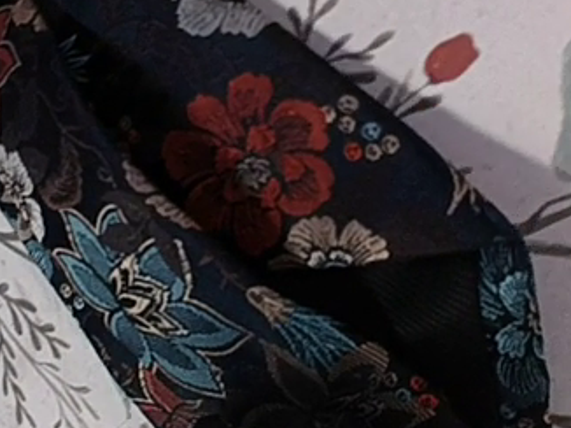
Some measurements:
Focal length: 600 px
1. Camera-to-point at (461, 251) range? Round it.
3 inches
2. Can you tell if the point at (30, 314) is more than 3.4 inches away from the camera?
yes
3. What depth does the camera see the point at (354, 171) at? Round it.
3 inches
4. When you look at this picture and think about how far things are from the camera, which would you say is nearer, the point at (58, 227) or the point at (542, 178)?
the point at (542, 178)
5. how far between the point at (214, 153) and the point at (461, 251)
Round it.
2 inches
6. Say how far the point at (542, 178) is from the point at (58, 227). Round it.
3 inches
